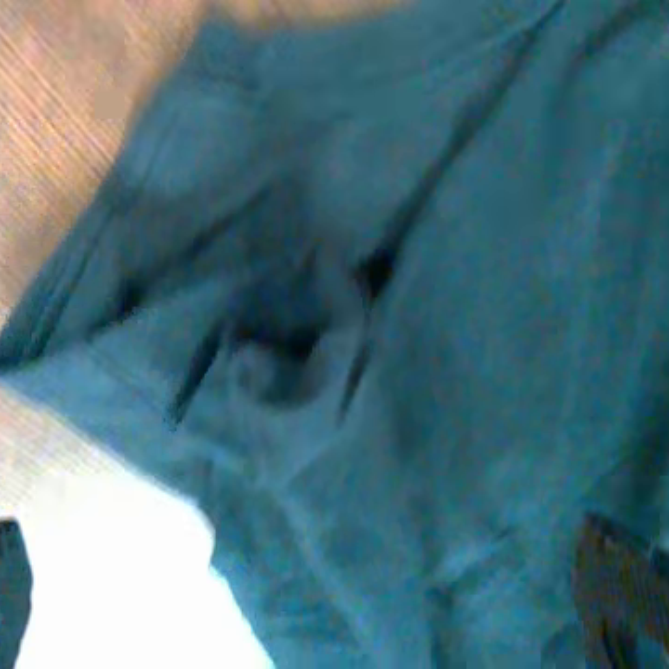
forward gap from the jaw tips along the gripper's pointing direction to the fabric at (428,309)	0.125 metres
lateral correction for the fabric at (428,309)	right
